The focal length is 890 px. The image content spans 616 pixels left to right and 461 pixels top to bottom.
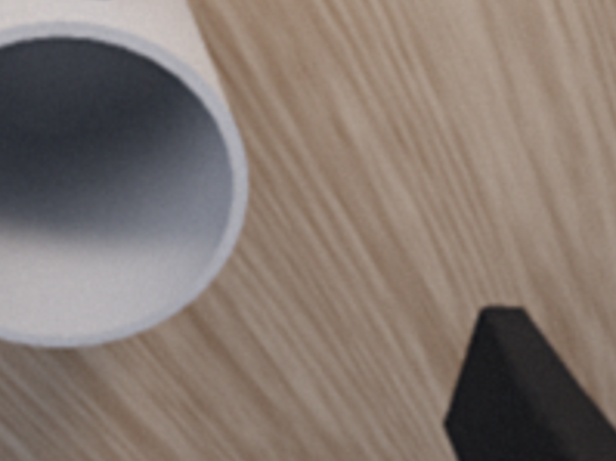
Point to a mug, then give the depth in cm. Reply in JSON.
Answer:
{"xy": [63, 131], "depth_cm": 28.1}

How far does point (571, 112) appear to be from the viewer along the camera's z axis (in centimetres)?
32.8

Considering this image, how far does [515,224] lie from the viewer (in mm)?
350

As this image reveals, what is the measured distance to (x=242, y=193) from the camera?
0.186 metres

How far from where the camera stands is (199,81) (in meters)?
0.171
